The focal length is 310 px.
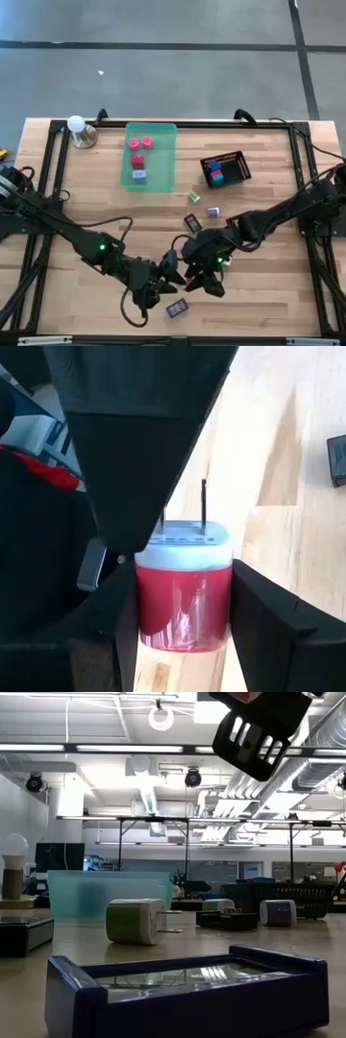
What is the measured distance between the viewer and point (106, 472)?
0.068 metres

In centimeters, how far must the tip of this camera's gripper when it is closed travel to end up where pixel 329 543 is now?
15.6

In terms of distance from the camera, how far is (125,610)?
0.238 feet

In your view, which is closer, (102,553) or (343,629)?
(343,629)

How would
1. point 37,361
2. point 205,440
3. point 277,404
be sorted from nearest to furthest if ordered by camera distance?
1. point 277,404
2. point 205,440
3. point 37,361

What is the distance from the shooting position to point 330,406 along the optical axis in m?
0.263

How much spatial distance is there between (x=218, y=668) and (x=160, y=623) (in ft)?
0.539

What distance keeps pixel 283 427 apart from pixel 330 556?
121 millimetres

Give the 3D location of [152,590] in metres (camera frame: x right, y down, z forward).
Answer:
(-0.006, 0.021, 0.092)

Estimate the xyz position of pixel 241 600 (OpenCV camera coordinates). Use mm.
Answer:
(19, 22, 86)

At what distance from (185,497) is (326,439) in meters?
0.130

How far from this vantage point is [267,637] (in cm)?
7.2

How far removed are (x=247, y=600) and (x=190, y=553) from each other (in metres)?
0.019

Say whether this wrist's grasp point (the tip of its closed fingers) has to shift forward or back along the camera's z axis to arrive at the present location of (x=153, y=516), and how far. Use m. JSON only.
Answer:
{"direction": "back", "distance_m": 0.034}

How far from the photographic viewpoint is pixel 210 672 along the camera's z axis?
234 millimetres

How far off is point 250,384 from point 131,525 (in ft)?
0.952

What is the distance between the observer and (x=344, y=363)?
0.892 feet

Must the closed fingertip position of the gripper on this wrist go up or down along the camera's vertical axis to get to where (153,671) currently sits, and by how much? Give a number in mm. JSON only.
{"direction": "down", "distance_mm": 108}

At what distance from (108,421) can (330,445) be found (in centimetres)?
21.9

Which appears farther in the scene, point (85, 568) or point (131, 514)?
point (85, 568)

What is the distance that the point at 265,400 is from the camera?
0.300 meters

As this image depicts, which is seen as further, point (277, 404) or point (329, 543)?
point (277, 404)

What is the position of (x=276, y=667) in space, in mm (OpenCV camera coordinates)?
(22, 33, 69)

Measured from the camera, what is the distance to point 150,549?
0.295 ft

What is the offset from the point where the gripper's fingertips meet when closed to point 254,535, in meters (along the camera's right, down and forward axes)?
(0.061, -0.005, 0.147)

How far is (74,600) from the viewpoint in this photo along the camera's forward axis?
60.0 cm

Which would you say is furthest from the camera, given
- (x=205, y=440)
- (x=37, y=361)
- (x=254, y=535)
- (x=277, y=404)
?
(x=37, y=361)
